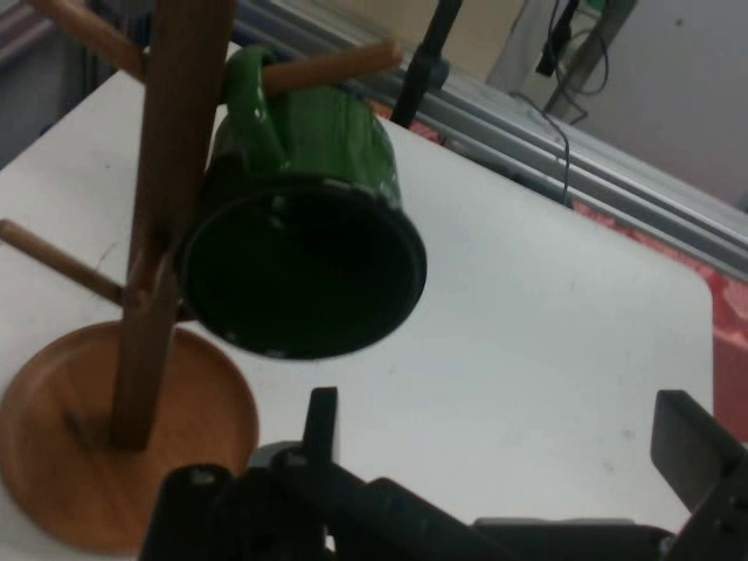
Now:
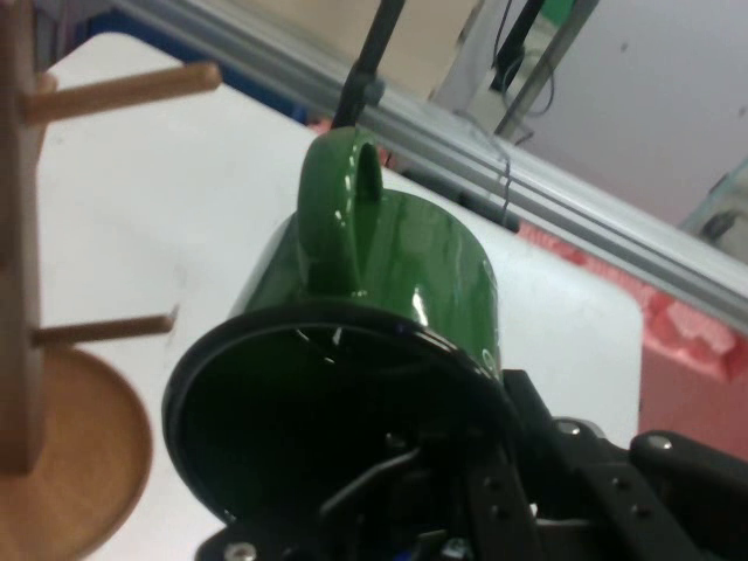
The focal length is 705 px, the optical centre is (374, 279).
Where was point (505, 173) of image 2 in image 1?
[564, 155]
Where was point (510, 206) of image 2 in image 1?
[569, 189]
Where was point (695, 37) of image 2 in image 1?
out of view
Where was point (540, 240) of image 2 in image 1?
[600, 219]
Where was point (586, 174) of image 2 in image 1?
[639, 153]
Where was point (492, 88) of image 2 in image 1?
[540, 69]
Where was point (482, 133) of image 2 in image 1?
[539, 114]
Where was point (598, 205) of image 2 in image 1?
[657, 184]
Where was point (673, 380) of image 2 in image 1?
[728, 359]
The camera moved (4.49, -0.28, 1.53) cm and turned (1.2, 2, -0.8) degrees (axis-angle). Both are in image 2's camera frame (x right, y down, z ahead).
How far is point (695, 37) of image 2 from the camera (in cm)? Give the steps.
Same point in image 1: out of view, so can't triangulate
Depth by eye ≈ 97.7 cm
